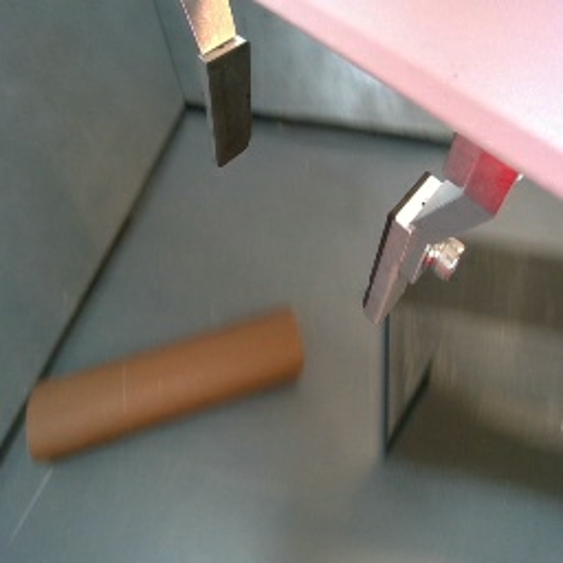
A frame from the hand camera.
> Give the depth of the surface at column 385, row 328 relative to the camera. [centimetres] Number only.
22.8
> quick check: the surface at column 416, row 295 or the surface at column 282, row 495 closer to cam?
surface at column 282, row 495
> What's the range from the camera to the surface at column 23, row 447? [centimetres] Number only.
19.6
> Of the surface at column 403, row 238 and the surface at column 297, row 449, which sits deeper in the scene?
surface at column 297, row 449
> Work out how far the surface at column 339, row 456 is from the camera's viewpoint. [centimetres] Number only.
19.1
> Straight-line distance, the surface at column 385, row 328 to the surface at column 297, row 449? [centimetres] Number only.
8.5
